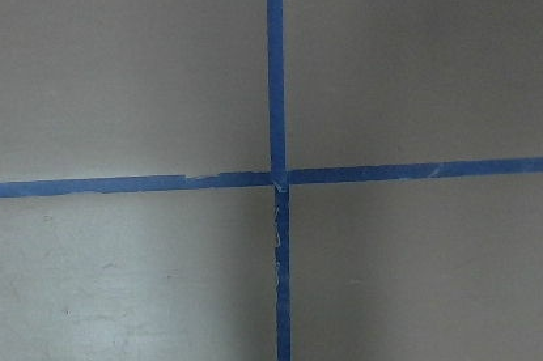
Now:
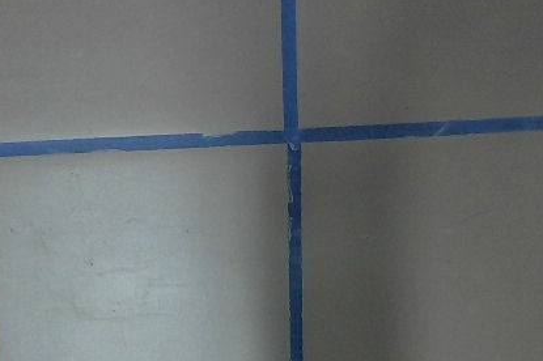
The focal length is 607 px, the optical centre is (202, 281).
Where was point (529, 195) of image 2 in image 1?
[527, 239]
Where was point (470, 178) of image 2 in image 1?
[466, 222]
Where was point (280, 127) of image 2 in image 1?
[267, 168]
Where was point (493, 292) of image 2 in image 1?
[491, 340]
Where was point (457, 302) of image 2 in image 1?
[453, 351]
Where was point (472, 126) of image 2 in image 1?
[468, 168]
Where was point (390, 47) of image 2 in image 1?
[381, 86]
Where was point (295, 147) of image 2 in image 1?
[282, 189]
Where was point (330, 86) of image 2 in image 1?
[319, 127]
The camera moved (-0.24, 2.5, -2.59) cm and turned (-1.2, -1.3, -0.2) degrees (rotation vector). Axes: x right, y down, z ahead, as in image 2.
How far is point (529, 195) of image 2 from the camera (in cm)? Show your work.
Same point in image 1: (527, 239)
Lens distortion: small
Corrected for the turn = (527, 239) rotated by (1.2, 1.3, 0.2) degrees = (546, 227)
Disparity in y = 227 - 195 = 32 px
Pixels from centre = 227 - 281 = -54 px
Depth = (focal length * move down - pixels from centre * move ahead) / disparity = (607 * 2.5 - (-54) * (-2.59)) / 32 = (1517.5 - 139.86) / 32 = 1377.64 / 32 = 43.1 cm
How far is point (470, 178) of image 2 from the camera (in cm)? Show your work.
Same point in image 1: (466, 222)
Lens distortion: small
Corrected for the turn = (466, 222) rotated by (1.2, 1.3, 0.2) degrees = (483, 209)
Disparity in y = 209 - 178 = 31 px
Pixels from centre = 209 - 281 = -72 px
Depth = (focal length * move down - pixels from centre * move ahead) / disparity = (607 * 2.5 - (-72) * (-2.59)) / 31 = (1517.5 - 186.48) / 31 = 1331.02 / 31 = 42.9 cm
